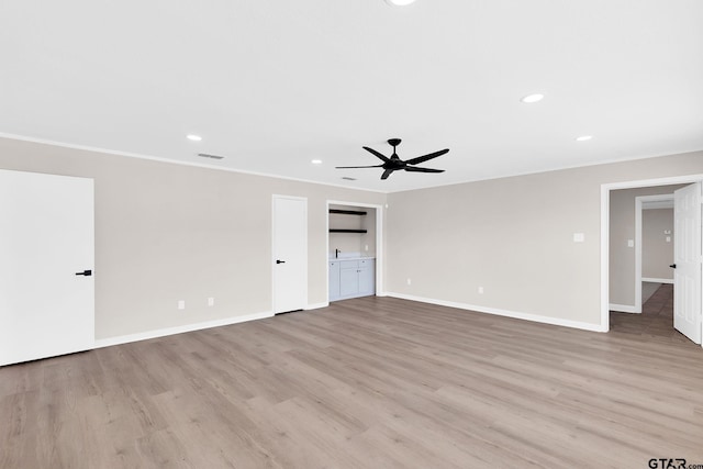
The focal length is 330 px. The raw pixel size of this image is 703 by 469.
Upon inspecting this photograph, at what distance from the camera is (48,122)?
3.18 m

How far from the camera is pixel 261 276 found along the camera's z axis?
5605mm

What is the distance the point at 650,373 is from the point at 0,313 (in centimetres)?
670

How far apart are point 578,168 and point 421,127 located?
10.8 ft

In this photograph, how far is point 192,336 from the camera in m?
4.56

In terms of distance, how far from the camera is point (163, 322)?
4.57 metres

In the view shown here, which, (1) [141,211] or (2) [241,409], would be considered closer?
(2) [241,409]

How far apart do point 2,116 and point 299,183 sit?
384cm

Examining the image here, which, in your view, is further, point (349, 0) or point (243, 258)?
point (243, 258)

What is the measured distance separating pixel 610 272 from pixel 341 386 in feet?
19.3

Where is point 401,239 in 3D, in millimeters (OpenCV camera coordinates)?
(1148, 126, 7504)

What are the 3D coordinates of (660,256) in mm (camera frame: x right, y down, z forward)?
(9137, 649, 9656)

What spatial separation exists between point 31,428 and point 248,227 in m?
3.49

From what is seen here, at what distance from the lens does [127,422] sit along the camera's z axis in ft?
8.01

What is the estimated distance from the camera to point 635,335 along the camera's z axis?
14.9 feet

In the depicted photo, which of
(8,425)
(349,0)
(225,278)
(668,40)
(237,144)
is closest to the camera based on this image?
(349,0)

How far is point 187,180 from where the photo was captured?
4824mm

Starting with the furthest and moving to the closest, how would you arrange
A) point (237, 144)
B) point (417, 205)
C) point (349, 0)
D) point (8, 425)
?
1. point (417, 205)
2. point (237, 144)
3. point (8, 425)
4. point (349, 0)

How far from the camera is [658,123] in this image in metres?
3.16

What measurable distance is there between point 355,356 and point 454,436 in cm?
167

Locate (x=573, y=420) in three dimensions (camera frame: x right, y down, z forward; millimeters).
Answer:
(1672, 1396, 2457)

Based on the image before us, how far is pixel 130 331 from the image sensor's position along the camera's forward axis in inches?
169

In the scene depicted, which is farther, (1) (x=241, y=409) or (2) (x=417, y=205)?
(2) (x=417, y=205)
